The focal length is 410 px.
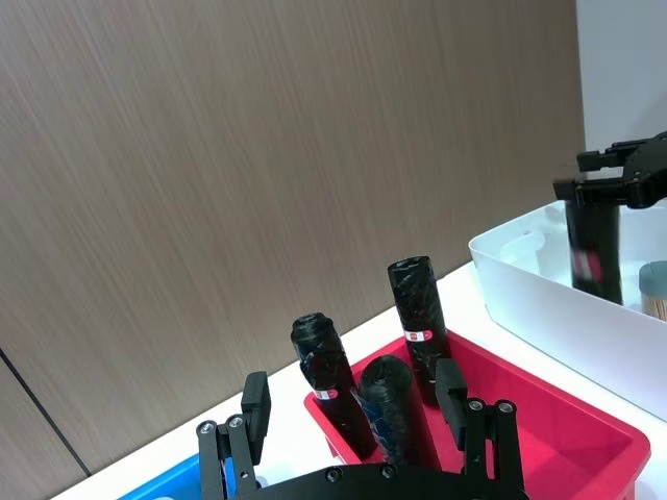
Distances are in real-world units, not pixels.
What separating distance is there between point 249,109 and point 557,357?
0.47 metres

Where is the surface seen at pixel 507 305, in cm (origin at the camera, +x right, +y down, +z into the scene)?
(21.1, 7.5, 50.3)

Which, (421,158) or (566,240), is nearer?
(566,240)

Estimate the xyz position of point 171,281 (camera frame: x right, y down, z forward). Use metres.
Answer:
(-0.206, 0.046, 0.513)

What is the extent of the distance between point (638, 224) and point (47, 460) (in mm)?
772

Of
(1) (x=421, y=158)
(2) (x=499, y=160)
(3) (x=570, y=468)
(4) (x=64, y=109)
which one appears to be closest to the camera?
(3) (x=570, y=468)

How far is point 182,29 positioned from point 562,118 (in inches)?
26.97

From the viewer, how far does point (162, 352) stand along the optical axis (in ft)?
1.71

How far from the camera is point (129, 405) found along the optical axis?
20.11 inches

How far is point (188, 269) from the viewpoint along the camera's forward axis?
1.706 ft

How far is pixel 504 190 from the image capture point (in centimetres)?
74.7

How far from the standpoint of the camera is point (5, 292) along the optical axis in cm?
43.6

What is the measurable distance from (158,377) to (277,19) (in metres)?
0.48

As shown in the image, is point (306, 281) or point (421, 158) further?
point (421, 158)

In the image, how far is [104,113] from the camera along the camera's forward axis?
45.4 centimetres

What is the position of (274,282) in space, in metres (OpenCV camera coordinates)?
(-0.086, 0.053, 0.576)

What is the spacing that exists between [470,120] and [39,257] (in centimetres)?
64.0

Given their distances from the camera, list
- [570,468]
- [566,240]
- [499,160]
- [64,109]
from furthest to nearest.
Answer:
[499,160], [566,240], [64,109], [570,468]

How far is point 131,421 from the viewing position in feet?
1.69

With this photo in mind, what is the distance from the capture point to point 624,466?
10.30 inches

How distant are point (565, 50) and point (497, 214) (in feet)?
1.08

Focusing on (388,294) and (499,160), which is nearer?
(388,294)

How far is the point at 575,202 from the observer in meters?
0.37
